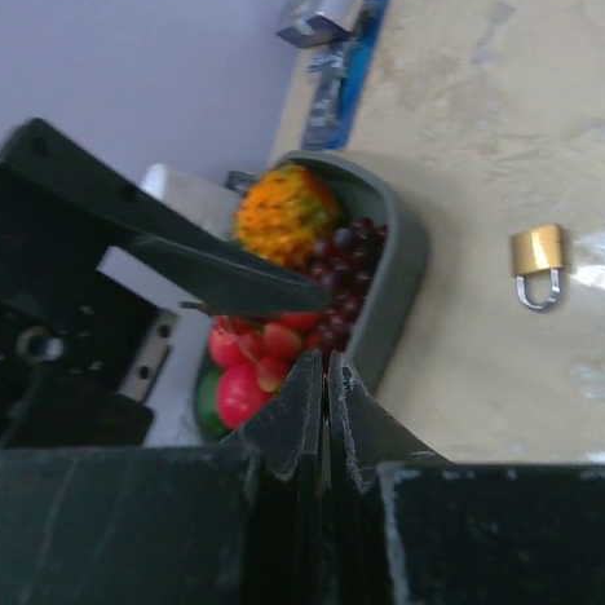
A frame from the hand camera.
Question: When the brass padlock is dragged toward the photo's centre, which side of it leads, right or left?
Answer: left

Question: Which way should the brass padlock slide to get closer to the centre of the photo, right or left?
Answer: left

